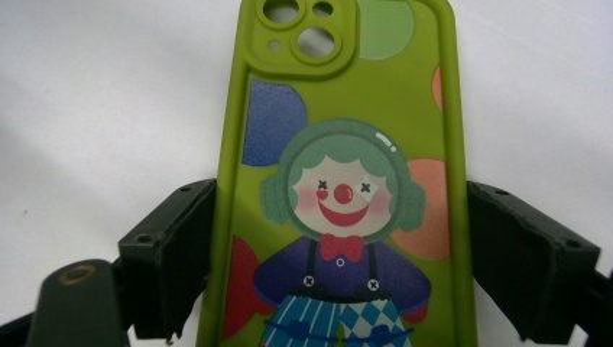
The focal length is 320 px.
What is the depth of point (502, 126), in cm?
11.0
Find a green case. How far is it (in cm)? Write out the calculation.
Position in the image: (341, 250)
Edge pixels: (219, 173), (464, 173)
Apparent size = 464 − 219 = 245 px
True size ≈ 6.5 cm
Distance from the camera = focal length × true size / apparent size = 320 × 6.5 / 245 = 8.5 cm
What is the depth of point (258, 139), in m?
0.087
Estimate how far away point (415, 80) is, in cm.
9.1
